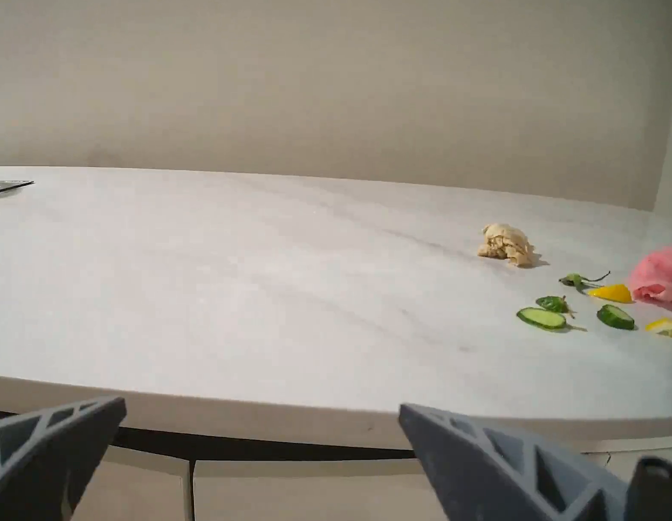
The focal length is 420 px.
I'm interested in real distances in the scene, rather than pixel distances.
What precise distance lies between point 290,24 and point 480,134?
56.8cm

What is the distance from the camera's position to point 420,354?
22.2cm

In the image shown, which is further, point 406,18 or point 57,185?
point 406,18

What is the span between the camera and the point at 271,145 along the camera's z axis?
1.072 m

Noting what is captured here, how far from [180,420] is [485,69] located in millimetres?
1191

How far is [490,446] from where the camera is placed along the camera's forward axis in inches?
3.23

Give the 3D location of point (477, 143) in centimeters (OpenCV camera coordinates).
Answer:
(38.4, -31.4, 116.6)

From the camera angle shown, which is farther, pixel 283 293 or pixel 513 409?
pixel 283 293

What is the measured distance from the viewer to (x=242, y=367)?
0.187 meters

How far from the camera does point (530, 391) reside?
19.8cm

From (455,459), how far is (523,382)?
5.45 inches

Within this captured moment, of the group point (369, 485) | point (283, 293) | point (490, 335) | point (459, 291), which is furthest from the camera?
point (459, 291)

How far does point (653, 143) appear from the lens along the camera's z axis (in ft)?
4.159

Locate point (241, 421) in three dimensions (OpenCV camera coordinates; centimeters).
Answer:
(-3.7, 6.6, 16.2)

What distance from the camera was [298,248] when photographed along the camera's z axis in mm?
389

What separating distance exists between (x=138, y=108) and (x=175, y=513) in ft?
3.468

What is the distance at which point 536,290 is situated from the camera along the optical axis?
0.345 metres

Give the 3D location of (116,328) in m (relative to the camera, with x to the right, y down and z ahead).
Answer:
(-0.116, 0.036, 0.205)

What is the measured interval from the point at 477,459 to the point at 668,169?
1626mm

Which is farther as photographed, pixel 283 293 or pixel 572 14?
pixel 572 14

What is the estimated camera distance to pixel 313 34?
1.007m

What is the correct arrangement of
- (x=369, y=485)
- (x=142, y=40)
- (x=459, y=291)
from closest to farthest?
(x=369, y=485) < (x=459, y=291) < (x=142, y=40)

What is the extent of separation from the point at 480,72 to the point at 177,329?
3.721 ft
